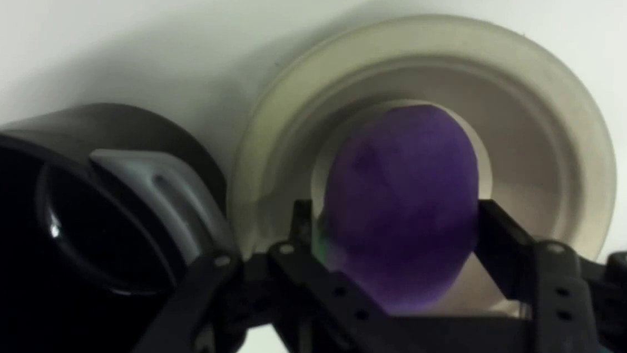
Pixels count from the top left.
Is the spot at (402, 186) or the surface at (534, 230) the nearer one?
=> the spot at (402, 186)
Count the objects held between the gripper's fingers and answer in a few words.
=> One object
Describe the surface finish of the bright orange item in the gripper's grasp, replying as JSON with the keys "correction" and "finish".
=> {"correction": "the item in the gripper's grasp is purple, not orange", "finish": "smooth-looking"}
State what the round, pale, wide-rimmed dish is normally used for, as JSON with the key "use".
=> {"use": "holding or serving food"}
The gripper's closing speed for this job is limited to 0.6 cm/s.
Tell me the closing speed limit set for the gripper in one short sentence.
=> The gripper's closing speed limit is 0.6 cm/s.
